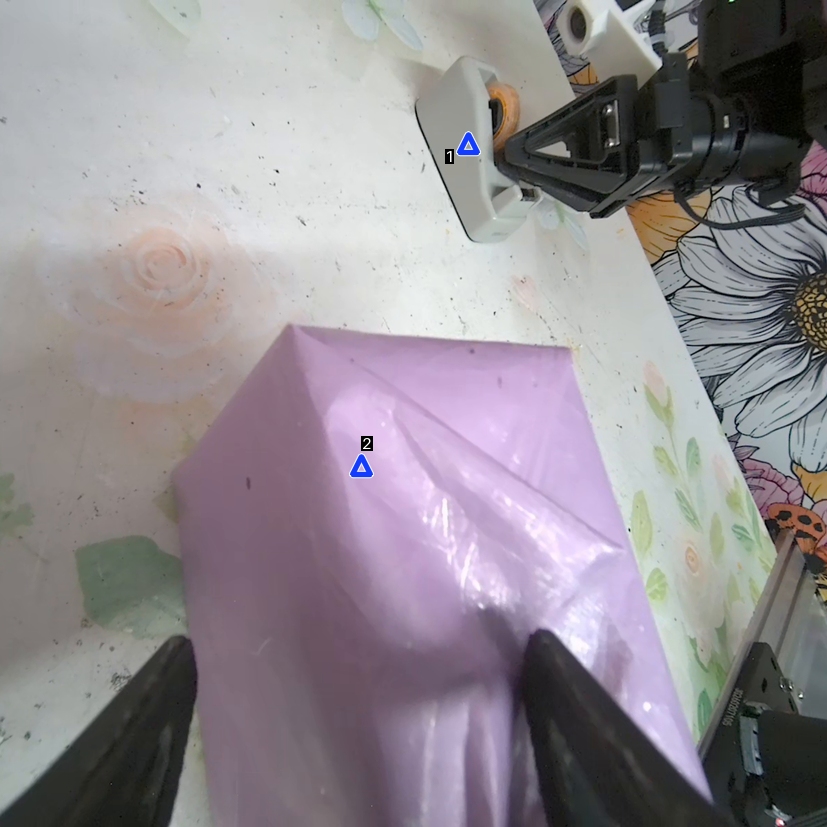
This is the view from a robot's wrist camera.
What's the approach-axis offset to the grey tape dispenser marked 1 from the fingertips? 32.0 cm
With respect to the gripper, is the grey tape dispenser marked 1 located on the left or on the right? Right
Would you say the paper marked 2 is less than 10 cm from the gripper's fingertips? Yep
